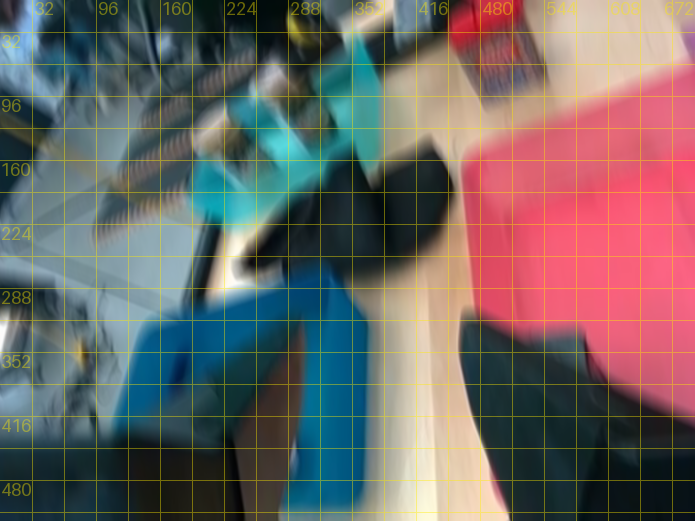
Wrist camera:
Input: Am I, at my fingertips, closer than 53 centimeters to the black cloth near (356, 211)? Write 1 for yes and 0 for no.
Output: 1
